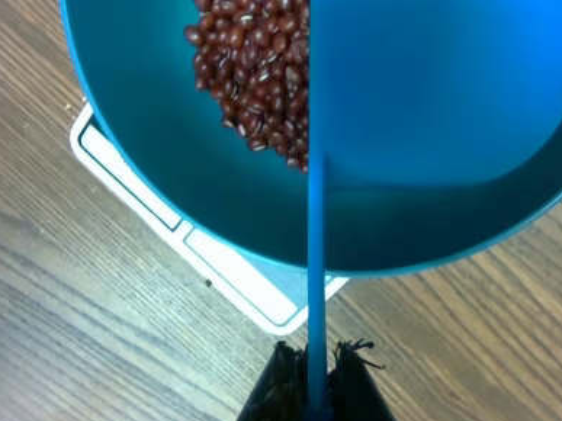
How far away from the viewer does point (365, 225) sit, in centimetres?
16.0

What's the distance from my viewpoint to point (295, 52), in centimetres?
17.1

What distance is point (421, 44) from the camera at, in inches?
6.1

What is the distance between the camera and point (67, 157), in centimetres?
26.8

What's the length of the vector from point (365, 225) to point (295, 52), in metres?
0.068

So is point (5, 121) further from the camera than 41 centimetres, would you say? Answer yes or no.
No.

